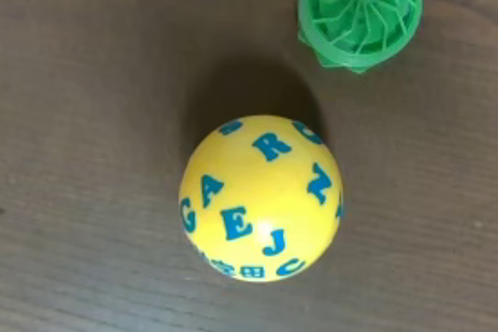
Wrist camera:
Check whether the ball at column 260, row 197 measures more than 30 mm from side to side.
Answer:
yes
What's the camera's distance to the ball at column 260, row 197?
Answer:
20.8 cm
